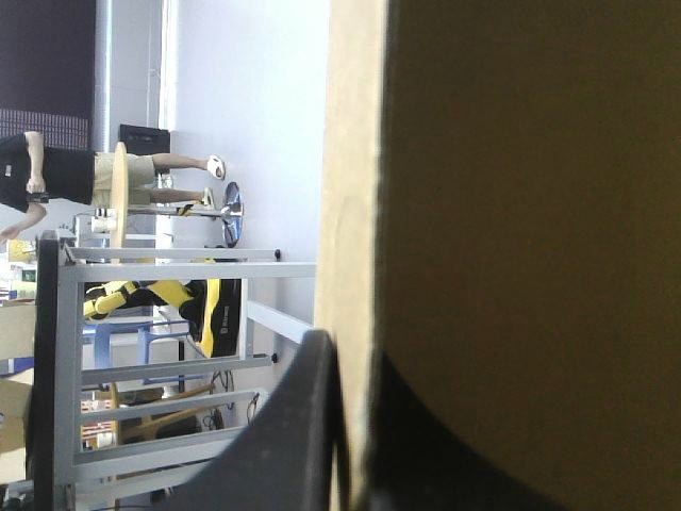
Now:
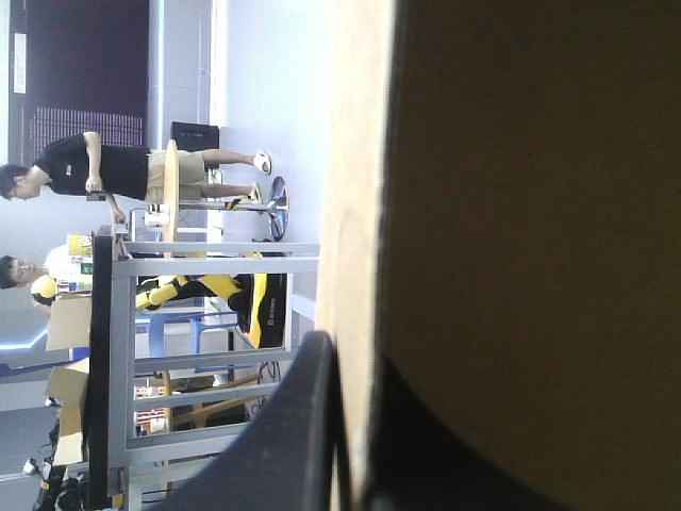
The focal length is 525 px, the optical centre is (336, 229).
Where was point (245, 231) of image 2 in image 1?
[197, 238]
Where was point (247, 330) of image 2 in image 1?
[199, 339]
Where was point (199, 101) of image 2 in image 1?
[148, 104]
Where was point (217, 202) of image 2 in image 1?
[168, 208]
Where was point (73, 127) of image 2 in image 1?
[13, 127]
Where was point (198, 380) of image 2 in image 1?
[146, 392]
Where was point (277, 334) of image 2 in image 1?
[230, 343]
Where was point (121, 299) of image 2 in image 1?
[68, 307]
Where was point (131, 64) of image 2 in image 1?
[76, 64]
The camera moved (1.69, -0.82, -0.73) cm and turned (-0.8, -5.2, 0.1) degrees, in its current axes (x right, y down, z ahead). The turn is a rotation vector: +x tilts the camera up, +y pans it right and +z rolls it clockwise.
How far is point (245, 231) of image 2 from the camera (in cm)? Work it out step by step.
In image 1: (197, 238)
Lens distortion: small
Without the rotation = (197, 238) rotated by (0.8, 5.2, -0.1) degrees = (247, 231)
Parallax in x = 247 - 245 = 2 px, too small to triangulate
Estimated depth ≈ 440.2 cm
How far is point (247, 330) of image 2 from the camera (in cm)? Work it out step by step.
In image 1: (199, 339)
Lens distortion: small
Without the rotation = (199, 339) rotated by (0.8, 5.2, -0.1) degrees = (249, 330)
Parallax in x = 249 - 247 = 2 px, too small to triangulate
Estimated depth ≈ 389.0 cm
